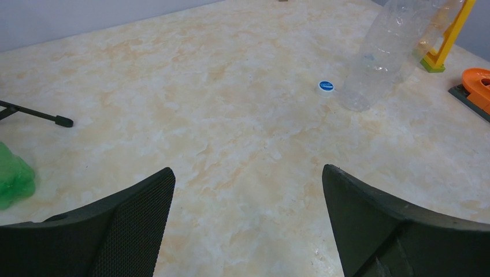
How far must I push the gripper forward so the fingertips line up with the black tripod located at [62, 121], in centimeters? 16.8
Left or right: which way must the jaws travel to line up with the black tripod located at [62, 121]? left
